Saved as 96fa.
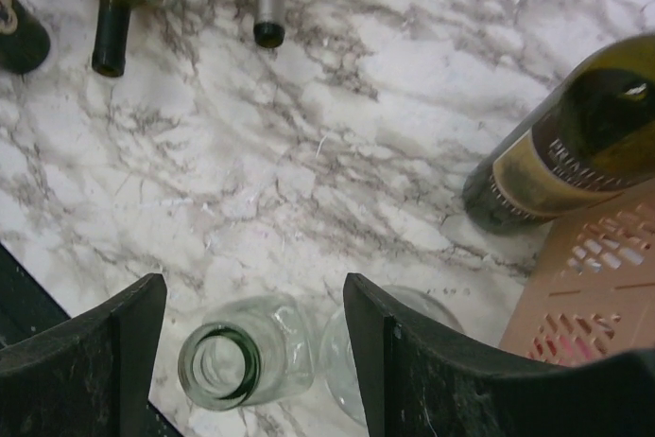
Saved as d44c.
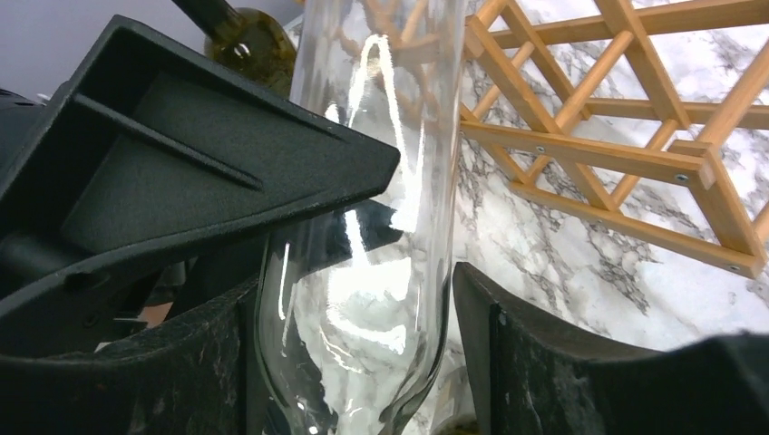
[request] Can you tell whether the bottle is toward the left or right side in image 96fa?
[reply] right
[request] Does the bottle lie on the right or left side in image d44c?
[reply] left
